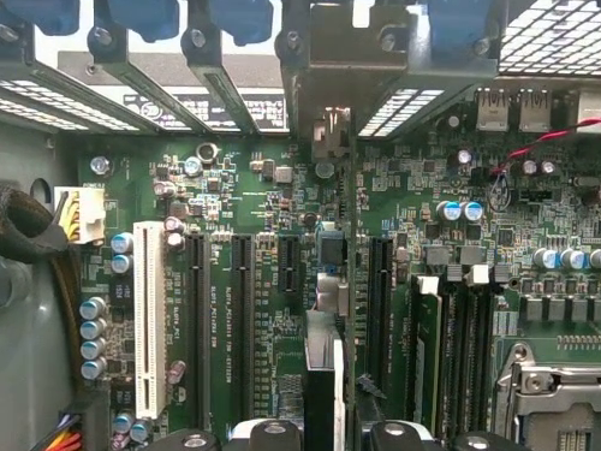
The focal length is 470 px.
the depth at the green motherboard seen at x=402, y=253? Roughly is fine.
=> That's 21 centimetres.
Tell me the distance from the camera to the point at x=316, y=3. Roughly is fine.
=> Roughly 10 centimetres from the viewpoint.
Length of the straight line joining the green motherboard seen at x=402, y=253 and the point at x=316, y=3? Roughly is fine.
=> About 13 centimetres apart.
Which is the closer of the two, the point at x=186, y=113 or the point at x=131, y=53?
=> The point at x=131, y=53 is the nearer one.
